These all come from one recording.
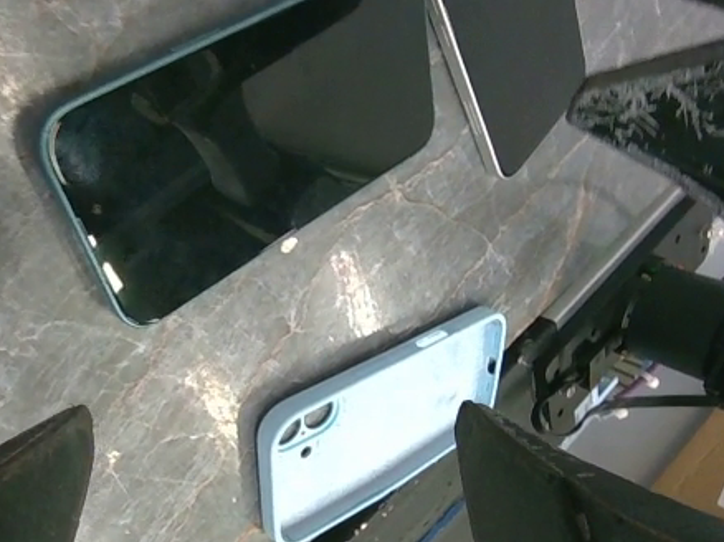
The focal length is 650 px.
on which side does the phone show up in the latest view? Left.
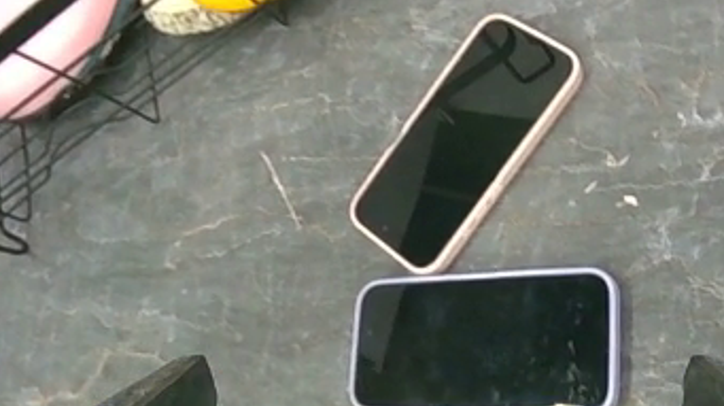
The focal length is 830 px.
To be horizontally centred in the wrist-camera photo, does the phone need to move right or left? Left.
